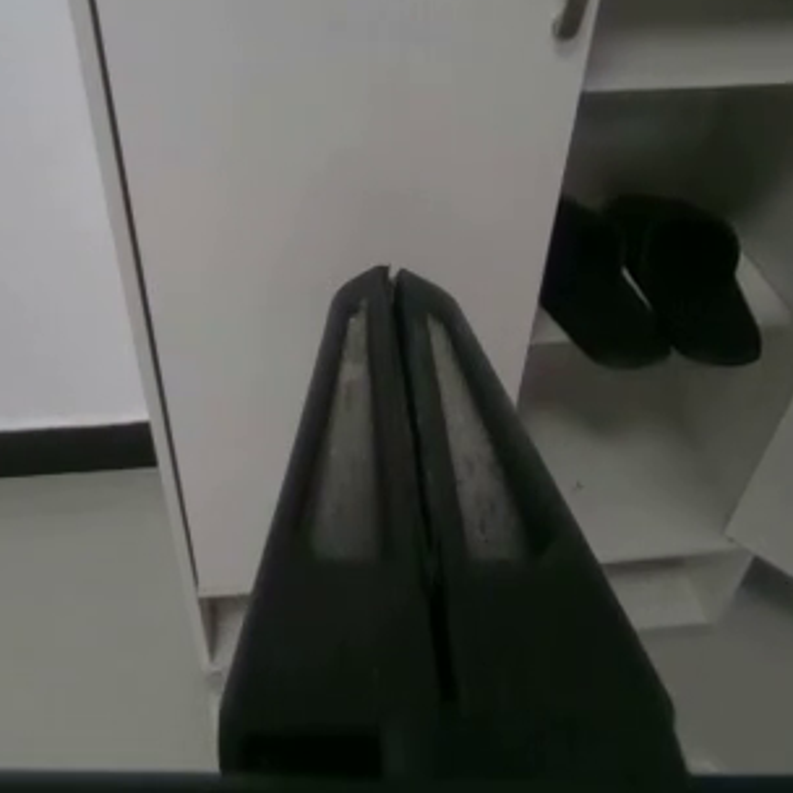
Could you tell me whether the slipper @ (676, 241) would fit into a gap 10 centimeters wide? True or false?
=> True
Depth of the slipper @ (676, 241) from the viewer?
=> 63 centimeters
